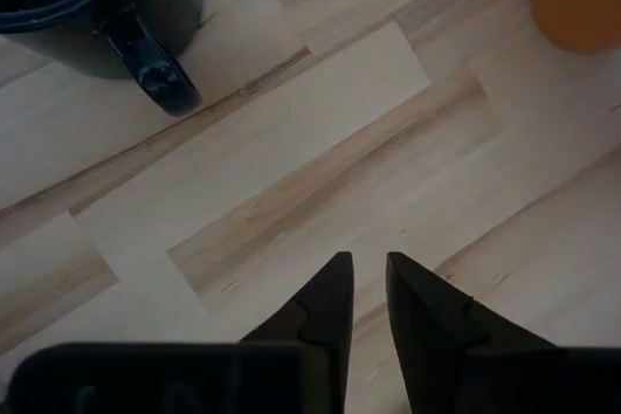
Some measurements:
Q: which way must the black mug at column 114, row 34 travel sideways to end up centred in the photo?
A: right
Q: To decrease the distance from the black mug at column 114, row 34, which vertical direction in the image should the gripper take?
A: up
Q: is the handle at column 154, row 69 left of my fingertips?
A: yes
